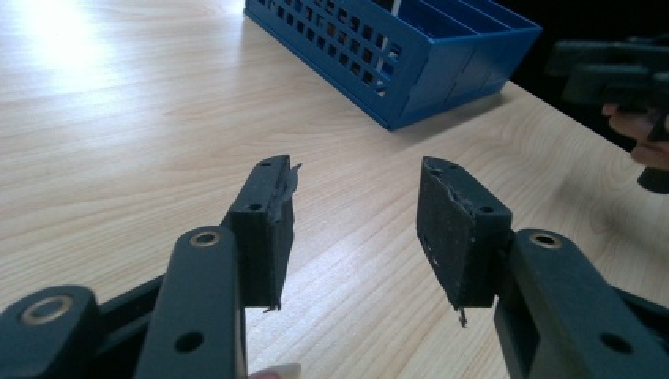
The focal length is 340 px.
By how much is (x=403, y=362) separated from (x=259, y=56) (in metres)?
0.314

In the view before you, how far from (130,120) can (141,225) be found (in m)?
0.094

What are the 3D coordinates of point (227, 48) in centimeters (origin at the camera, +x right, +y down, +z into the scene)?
(-11.0, -14.6, 35.2)

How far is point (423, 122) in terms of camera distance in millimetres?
358

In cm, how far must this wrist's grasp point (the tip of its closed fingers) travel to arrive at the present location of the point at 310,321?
9.7

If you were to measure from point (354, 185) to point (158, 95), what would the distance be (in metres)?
0.169

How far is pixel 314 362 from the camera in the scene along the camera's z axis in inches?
6.47

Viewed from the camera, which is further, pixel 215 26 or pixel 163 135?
pixel 215 26

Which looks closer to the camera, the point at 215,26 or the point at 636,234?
the point at 636,234

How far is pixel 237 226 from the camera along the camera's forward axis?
3.14 inches

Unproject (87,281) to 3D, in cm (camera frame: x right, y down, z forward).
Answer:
(-11.7, 4.4, 16.1)

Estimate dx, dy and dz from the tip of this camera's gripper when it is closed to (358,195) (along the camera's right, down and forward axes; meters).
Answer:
(0.008, 0.002, 0.142)

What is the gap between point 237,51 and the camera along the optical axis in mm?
352

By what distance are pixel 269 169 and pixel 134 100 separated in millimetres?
214

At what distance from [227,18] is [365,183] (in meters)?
0.282

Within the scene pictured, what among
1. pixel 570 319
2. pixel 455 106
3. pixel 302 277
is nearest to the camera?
pixel 570 319

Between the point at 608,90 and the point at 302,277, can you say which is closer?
the point at 302,277

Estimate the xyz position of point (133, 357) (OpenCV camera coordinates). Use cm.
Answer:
(-3.7, 3.1, 6.3)

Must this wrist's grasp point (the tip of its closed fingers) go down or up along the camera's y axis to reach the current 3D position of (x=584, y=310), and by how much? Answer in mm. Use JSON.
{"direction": "down", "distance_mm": 17}

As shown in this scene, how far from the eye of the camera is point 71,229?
17.6 cm

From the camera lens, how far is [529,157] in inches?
14.47

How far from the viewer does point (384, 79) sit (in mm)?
311

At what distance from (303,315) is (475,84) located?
1.112 ft

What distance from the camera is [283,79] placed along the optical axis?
0.338 meters

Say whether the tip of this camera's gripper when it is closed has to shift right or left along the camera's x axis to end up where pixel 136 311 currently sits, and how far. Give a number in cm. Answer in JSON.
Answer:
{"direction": "left", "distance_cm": 4.9}

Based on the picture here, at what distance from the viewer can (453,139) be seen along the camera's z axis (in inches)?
13.74

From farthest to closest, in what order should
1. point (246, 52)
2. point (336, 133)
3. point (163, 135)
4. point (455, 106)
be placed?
point (455, 106) > point (246, 52) > point (336, 133) > point (163, 135)
